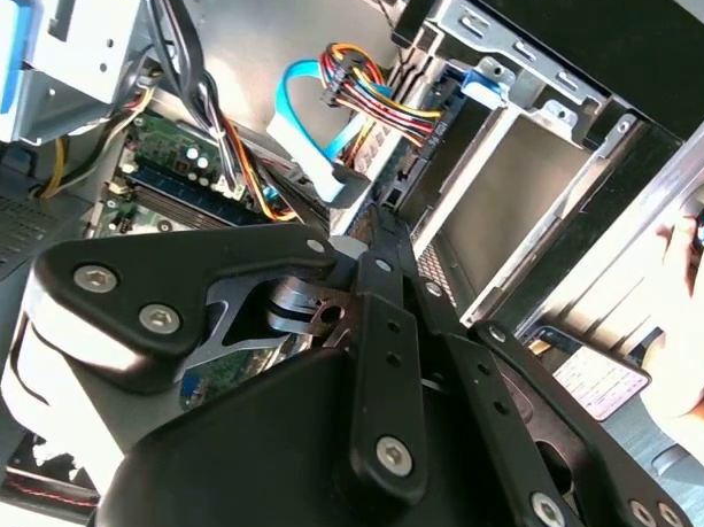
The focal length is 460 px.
I need to know which is nearer the camera, point x=487, y=292 or point x=275, y=303. Answer in a sentence.
Checking point x=487, y=292 against point x=275, y=303, the one with less depth is point x=275, y=303.
How far is point x=144, y=31 away from point x=602, y=450? Answer in a sentence.
A string stretched from point x=144, y=31 to point x=602, y=450 would measure 27.6 cm.
How much distance separates the camera from point x=144, y=31? Answer in a sentence.
The distance between the camera and point x=144, y=31 comes out to 24.2 cm.
distance camera point x=602, y=450
Answer in a sentence.
The estimated depth of point x=602, y=450 from the camera is 9.1 cm.
Estimate how far from the lens point x=208, y=145 is. Answer in a sentence.
Measured from the camera, point x=208, y=145 is 34.1 cm away.
Point x=208, y=145 is how far from point x=325, y=436? Answer in a sentence.
As the crow flies, point x=325, y=436 to point x=208, y=145 is 31.2 cm.
